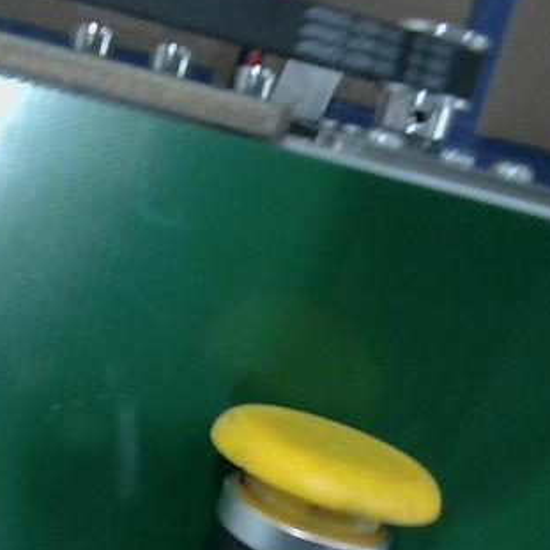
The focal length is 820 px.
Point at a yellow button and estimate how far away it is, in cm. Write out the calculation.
Pixel: (324, 462)
Endpoints: (215, 424), (439, 506)
Size in pixels = √((439 − 215)² + (506 − 424)²) = 239 px
Actual size ≈ 4.1 cm
Distance = focal length × actual size ÷ size in pixels = 820 × 4.1 ÷ 239 = 14.1 cm
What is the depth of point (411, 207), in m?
0.141
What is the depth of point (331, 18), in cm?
15.1
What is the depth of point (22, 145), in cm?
13.7
